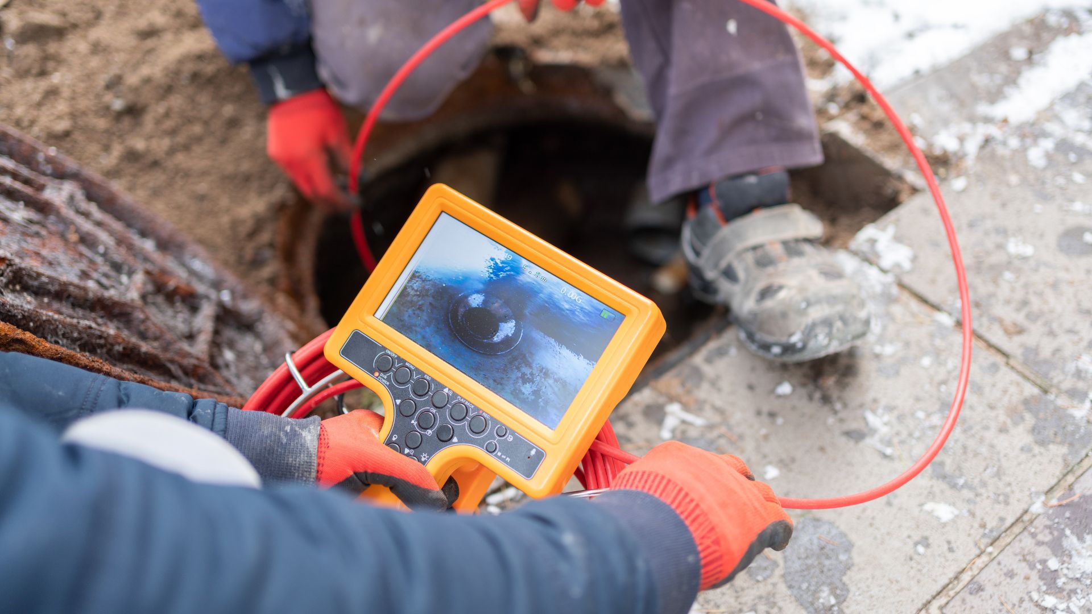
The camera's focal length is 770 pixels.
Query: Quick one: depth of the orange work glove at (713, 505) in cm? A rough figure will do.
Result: 52 centimeters.
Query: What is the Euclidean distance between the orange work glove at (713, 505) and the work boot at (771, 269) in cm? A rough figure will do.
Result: That's roughly 30 centimeters.
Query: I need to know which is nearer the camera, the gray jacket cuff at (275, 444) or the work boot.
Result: The gray jacket cuff is nearer the lens.
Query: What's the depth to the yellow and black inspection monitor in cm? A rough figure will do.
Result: Approximately 59 centimeters.
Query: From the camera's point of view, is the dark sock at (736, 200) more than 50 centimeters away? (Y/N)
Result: Y.
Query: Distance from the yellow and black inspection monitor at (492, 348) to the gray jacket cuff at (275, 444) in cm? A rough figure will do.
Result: Roughly 17 centimeters in a straight line.
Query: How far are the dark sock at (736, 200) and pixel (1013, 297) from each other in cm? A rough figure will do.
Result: Close to 29 centimeters.
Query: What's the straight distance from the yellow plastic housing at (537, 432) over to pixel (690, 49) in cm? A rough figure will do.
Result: Somewhere around 42 centimeters.
